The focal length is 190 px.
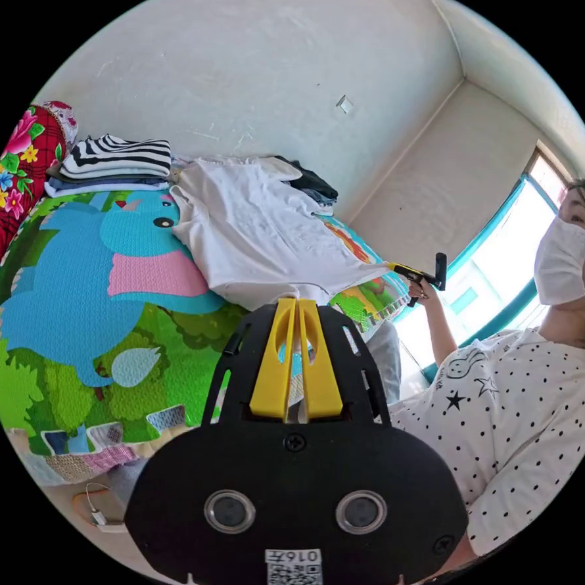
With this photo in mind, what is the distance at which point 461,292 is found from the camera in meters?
1.50

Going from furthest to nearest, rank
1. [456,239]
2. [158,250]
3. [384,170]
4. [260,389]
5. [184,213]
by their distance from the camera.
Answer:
1. [384,170]
2. [456,239]
3. [184,213]
4. [158,250]
5. [260,389]

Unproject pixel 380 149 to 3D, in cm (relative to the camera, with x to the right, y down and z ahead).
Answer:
(76.9, -127.4, 124.4)

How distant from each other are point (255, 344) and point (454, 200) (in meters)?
2.10

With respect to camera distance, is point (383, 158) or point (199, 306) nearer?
point (199, 306)

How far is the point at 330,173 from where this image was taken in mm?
1243

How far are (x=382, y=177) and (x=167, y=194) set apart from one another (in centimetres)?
195.2

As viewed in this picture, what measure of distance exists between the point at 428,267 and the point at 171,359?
76.85 inches

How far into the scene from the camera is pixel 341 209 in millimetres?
1670

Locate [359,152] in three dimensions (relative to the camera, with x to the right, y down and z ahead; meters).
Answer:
(0.522, -1.127, 1.181)

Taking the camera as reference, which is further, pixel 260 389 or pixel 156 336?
pixel 156 336

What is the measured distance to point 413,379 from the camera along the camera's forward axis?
1572 millimetres

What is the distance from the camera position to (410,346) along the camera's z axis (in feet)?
6.33

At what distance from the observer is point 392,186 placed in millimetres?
1561

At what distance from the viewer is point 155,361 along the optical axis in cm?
18.1

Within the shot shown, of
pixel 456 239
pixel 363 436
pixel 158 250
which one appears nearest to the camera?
pixel 363 436

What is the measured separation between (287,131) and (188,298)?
1.09 metres

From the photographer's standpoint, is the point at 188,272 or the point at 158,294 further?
the point at 188,272

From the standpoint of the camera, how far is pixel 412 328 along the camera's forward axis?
1906mm

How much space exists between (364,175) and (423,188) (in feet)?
2.05

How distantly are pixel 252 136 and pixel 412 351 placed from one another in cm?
254.6

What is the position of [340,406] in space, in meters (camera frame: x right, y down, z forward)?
(0.017, 0.042, 0.059)

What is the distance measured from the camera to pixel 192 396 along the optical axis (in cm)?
18.2
